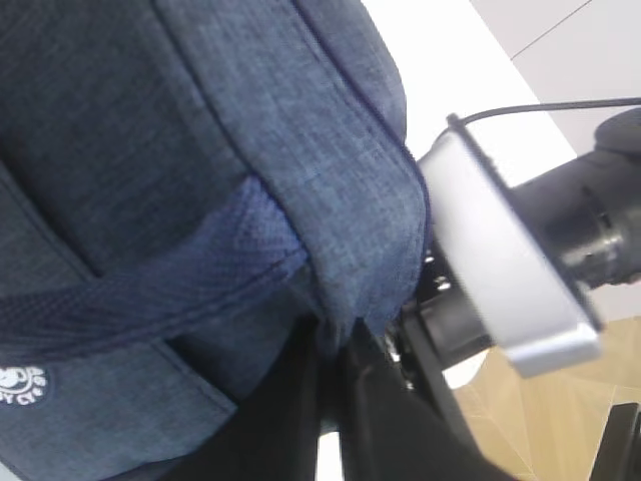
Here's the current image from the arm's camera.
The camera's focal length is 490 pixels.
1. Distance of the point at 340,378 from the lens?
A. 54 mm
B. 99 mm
B
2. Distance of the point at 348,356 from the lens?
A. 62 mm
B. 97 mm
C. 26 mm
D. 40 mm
B
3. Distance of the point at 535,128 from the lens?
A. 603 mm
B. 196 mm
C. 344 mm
A
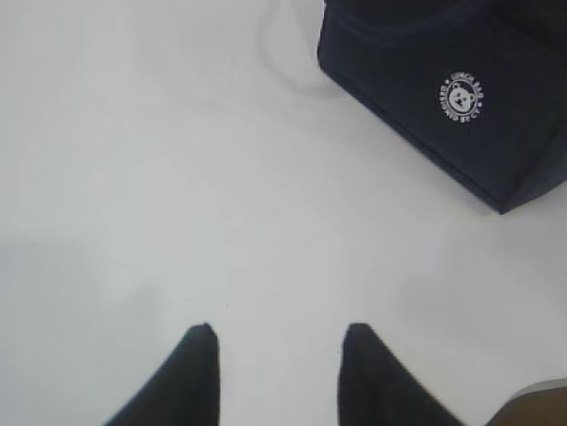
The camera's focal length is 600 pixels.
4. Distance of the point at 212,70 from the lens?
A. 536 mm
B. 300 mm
A
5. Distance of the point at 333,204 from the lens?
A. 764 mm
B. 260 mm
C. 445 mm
C
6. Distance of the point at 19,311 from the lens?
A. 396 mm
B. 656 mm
A
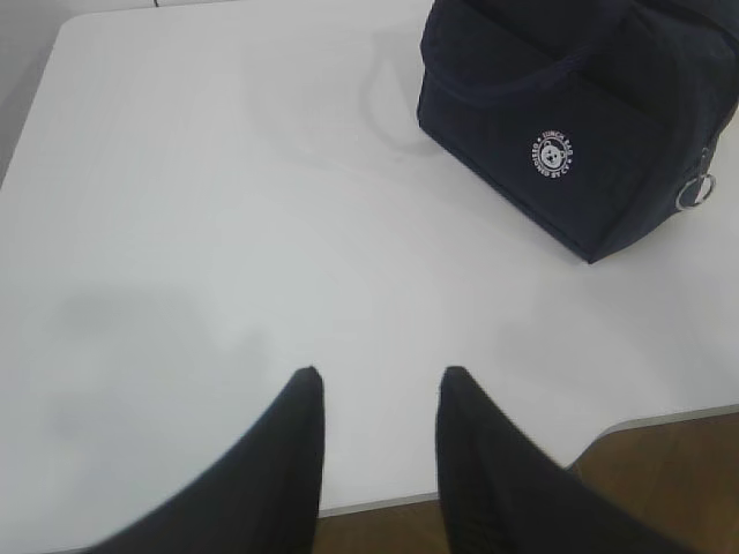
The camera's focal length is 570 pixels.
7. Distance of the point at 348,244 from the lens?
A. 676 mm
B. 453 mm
B
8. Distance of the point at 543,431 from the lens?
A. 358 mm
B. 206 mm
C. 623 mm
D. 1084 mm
A
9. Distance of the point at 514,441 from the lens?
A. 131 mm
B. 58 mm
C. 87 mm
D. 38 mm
C
